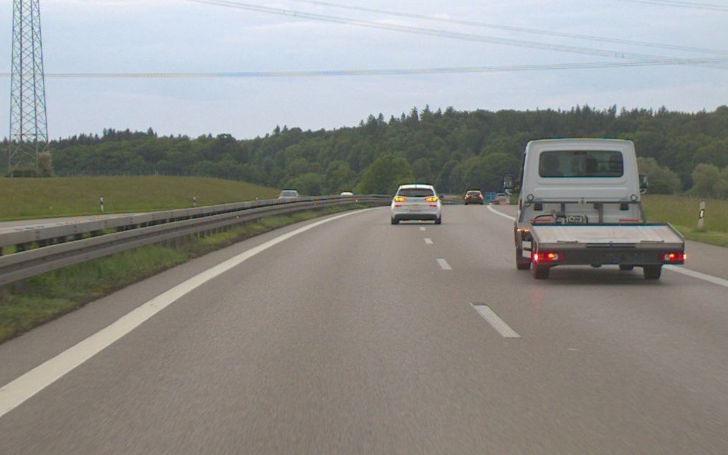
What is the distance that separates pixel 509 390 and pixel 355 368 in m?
2.46

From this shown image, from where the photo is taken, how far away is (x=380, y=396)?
17431 mm

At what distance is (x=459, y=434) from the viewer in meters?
14.8

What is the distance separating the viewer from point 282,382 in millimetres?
18389

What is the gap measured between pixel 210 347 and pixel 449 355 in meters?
2.29

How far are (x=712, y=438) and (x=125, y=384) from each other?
5.24m

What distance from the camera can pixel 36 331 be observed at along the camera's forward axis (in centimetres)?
2397

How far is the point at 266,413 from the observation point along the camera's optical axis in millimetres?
16024

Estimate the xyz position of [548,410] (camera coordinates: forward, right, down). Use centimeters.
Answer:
(1640, 123, 121)

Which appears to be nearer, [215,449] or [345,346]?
[215,449]

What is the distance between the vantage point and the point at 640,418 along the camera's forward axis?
15765mm

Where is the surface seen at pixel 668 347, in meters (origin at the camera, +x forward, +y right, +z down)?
(22.58, 2.79, 1.09)

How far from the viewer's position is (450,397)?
17375mm

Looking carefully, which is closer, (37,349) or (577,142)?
(37,349)

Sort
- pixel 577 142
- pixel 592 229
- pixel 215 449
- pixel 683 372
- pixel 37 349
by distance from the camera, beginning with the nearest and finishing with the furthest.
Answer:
pixel 215 449 < pixel 683 372 < pixel 37 349 < pixel 592 229 < pixel 577 142

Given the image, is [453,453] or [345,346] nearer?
[453,453]

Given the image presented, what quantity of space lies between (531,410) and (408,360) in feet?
14.7

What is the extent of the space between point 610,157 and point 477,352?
1741cm

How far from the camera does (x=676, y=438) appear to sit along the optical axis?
14.7 metres

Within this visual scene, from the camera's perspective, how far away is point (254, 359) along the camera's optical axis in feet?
68.5

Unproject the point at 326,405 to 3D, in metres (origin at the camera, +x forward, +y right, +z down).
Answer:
(16.69, -0.26, 1.20)

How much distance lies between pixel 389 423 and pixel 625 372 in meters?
4.53

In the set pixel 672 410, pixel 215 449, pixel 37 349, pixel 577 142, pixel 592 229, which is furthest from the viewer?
pixel 577 142
